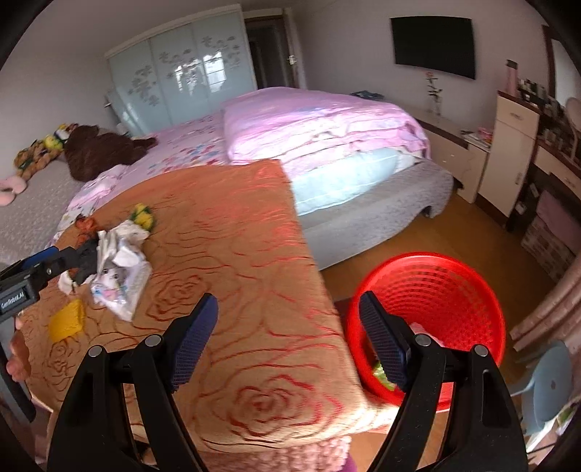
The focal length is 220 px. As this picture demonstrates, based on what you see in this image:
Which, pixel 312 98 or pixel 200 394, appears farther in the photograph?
pixel 312 98

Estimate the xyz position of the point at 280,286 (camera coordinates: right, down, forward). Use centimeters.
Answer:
(-0.7, 4.4, 20.8)

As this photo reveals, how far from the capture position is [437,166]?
35.48 inches

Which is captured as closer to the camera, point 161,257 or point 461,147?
point 161,257

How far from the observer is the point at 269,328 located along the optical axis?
0.585 ft

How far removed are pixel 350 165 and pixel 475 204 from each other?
1.074m

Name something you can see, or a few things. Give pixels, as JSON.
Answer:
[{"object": "grey-blue stool", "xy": [548, 385]}, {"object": "red mesh basket", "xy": [447, 298]}]

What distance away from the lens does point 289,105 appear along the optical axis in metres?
0.914

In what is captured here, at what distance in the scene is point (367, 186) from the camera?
0.856m

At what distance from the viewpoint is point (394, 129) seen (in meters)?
0.787

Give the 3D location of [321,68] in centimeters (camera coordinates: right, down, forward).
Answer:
(53.9, -275.6, 281.3)

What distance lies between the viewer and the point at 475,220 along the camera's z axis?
1005 mm

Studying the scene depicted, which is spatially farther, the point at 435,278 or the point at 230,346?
the point at 435,278

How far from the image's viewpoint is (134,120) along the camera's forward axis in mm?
2613

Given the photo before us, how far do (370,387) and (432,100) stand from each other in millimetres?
2023

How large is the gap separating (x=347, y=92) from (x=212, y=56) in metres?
2.160

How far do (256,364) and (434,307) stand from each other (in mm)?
290

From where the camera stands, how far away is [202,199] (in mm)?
350
